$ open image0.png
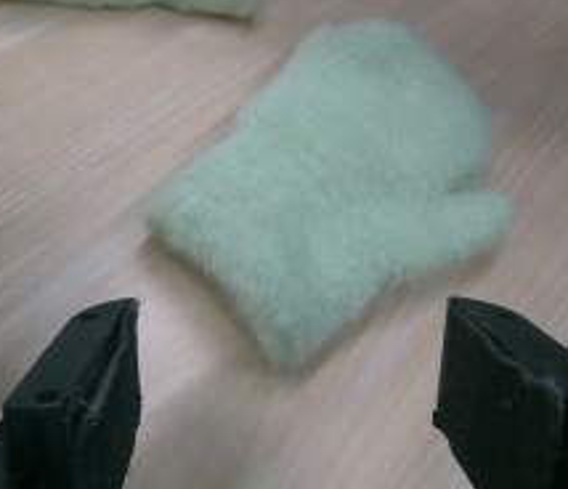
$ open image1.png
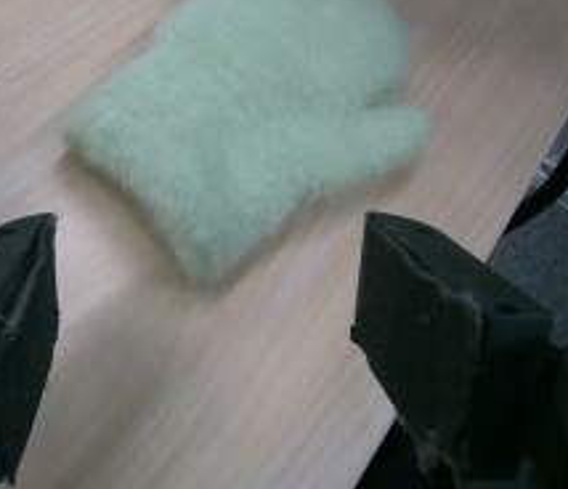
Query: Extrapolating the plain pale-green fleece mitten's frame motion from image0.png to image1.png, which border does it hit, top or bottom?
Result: top
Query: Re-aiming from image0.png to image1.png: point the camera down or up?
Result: down
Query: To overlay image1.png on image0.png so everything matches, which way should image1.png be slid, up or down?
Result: down
